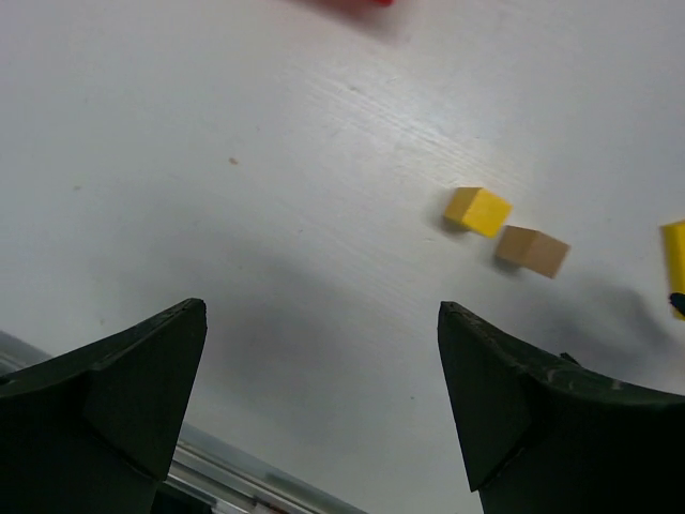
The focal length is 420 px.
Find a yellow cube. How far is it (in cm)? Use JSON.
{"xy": [477, 209], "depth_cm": 26.4}
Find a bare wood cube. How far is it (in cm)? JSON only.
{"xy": [533, 251], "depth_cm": 26.8}
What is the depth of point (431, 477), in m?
0.35
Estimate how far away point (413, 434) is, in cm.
34.3
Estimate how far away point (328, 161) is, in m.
0.31
